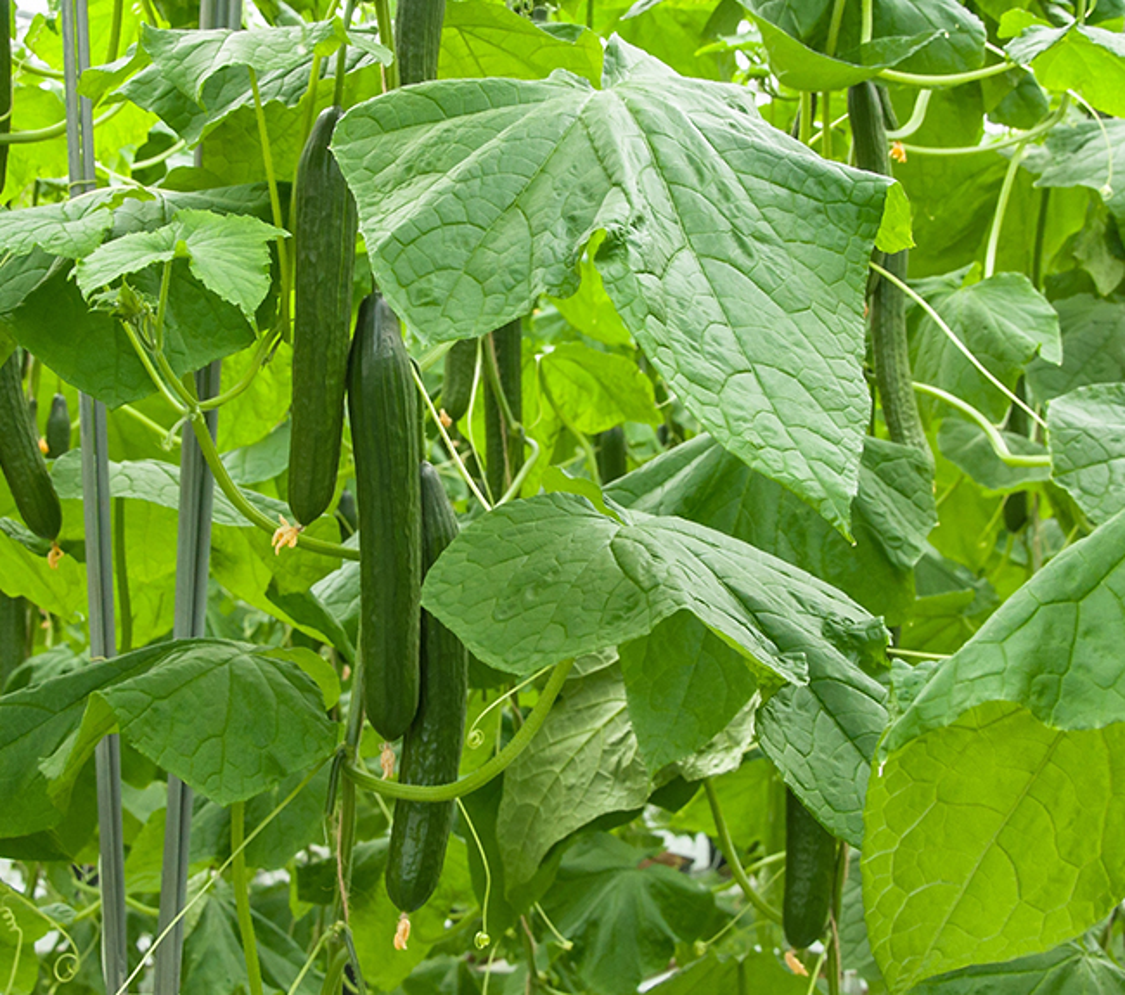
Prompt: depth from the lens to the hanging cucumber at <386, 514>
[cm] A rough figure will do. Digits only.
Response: 125

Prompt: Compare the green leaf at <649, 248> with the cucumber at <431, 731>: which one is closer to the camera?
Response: green leaf

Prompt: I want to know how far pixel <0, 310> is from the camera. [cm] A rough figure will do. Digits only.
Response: 131

